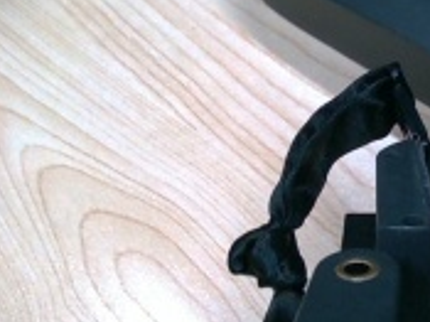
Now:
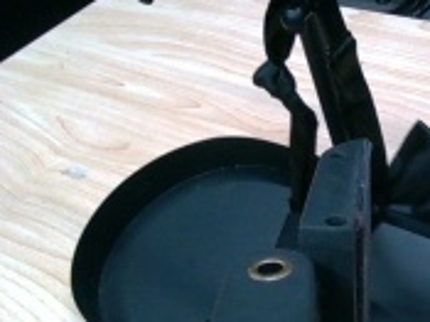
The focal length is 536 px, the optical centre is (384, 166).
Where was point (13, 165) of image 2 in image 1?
out of view
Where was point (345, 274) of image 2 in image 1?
on the gripper
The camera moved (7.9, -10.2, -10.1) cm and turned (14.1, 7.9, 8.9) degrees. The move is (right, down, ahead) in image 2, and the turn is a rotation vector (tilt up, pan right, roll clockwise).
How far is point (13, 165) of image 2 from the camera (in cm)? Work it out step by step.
In image 1: out of view, so can't triangulate
Depth by eye ≈ 43.5 cm
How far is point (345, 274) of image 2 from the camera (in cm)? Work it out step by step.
In image 1: it moves with the camera, so can't triangulate
Depth by eye ≈ 7.5 cm
